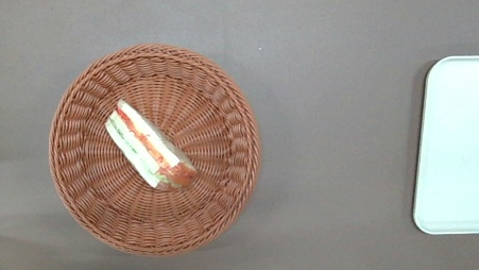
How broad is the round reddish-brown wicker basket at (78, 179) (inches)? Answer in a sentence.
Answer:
The true width of the round reddish-brown wicker basket at (78, 179) is 11.5 inches.
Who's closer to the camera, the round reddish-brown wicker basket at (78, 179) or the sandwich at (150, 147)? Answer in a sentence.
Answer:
Comparing how far the round reddish-brown wicker basket at (78, 179) and the sandwich at (150, 147) are from the camera, the nearer is the sandwich.
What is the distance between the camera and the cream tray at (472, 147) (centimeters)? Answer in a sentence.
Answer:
The camera is separated from the cream tray at (472, 147) by 61.6 centimeters.
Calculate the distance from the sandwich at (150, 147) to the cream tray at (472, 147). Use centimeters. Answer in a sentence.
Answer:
A string stretched from the sandwich at (150, 147) to the cream tray at (472, 147) would measure 48.6 centimeters.
